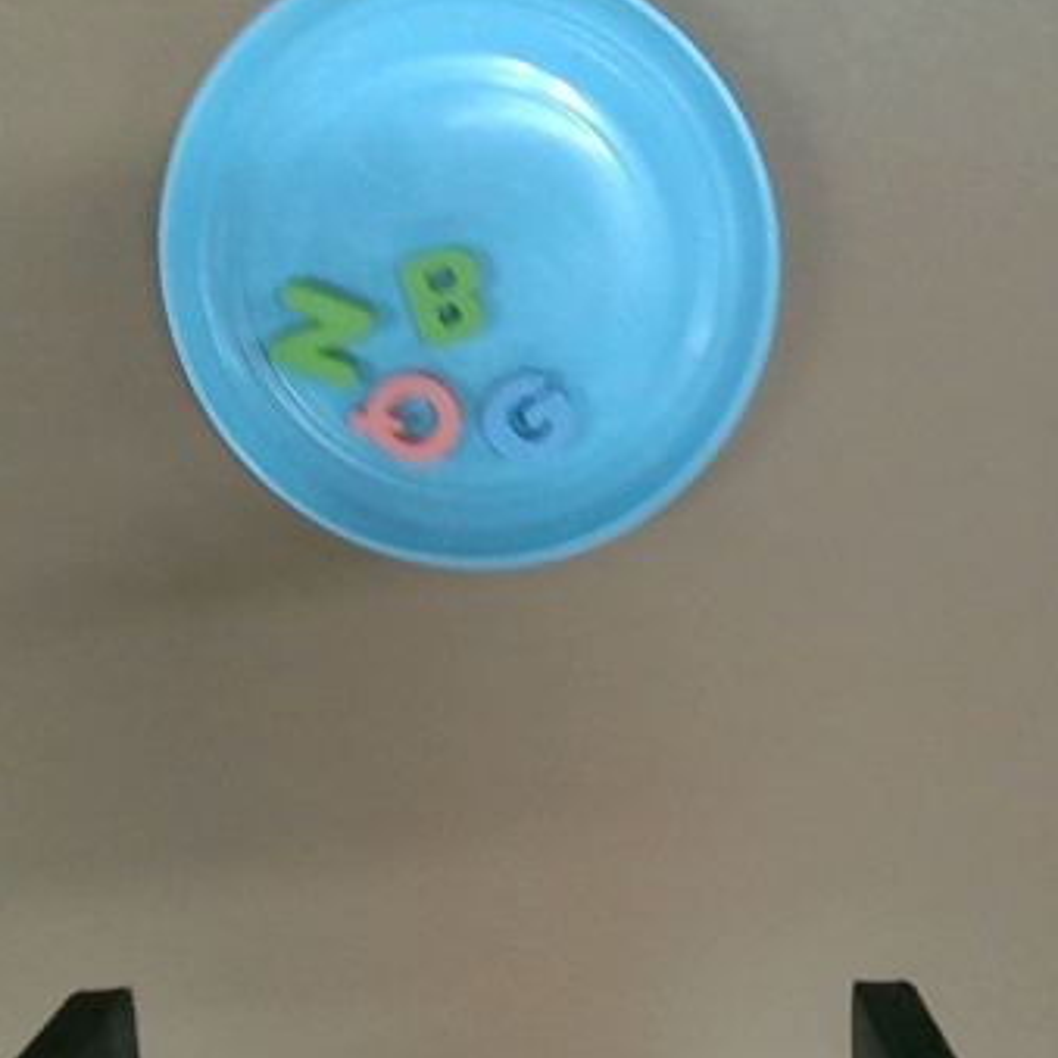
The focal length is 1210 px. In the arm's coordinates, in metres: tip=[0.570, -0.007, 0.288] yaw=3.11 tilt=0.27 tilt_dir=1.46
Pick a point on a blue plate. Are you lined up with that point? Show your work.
Blue plate: pixel (466, 220)
Spot straight below the gripper: (552, 439)
Gap right in the picture ≈ -0.027 m
Gap up in the picture ≈ 0.075 m
Picture right, in the arm's axes = (cos(yaw), sin(yaw)) = (cos(3.11), sin(3.11)) = (-1.000, 0.032)
Picture up, in the arm's axes = (-sin(yaw), cos(yaw)) = (-0.032, -1.000)
Move = gap right × picture right + gap up × picture up = -0.027 × (-1.000, 0.032) + 0.075 × (-0.032, -1.000) = (0.025, -0.076) m
Target = tip + move = (0.570, -0.007) + (0.025, -0.076) = (0.595, -0.083) m
Length of the move = √(0.025² + (-0.076)²) = 0.080 m
Lined up (within 0.02 m)? 0.080 ≥ 0.02, so no
